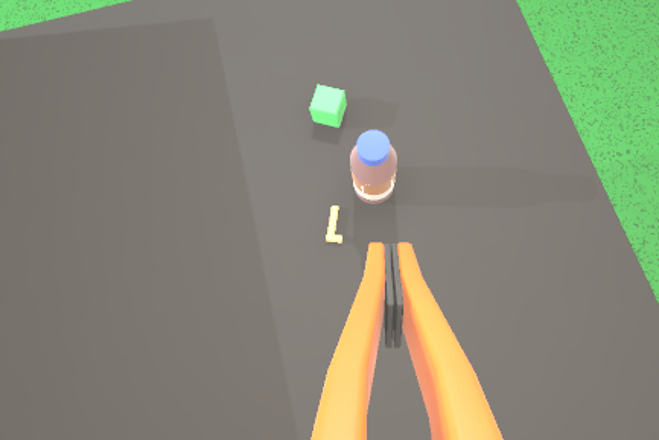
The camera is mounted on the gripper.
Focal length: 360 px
The off-center distance of the point at x=63, y=404 from the gripper centerline is 327 mm left.
Relative to my fingers, the hex key is on my left.
The jaws are nearer to one of the block and the bottle, namely the bottle.
Right now, the point at x=241, y=174 is 321 mm from the gripper tips.
